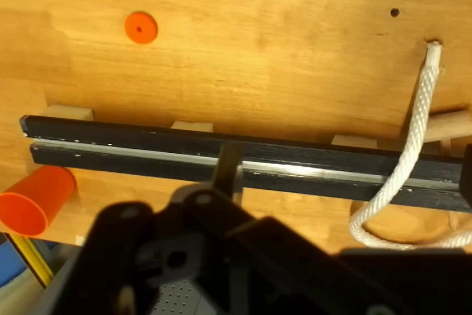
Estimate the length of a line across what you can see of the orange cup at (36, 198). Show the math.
Actual size ≈ 7.0 cm
Endpoints: (23, 179), (51, 220)
Size in the image = √((51 − 23)² + (220 − 179)²) = 50 px
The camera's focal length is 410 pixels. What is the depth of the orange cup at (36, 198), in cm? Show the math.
Distance = focal length × actual size / size in the image = 410 × 7.0 / 50 = 57.4 cm
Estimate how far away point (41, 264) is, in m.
1.293
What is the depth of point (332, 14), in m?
0.447
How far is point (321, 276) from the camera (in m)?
0.078
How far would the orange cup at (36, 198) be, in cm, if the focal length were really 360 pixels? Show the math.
Distance = focal length × actual size / size in the image = 360 × 7.0 / 50 = 50.4 cm
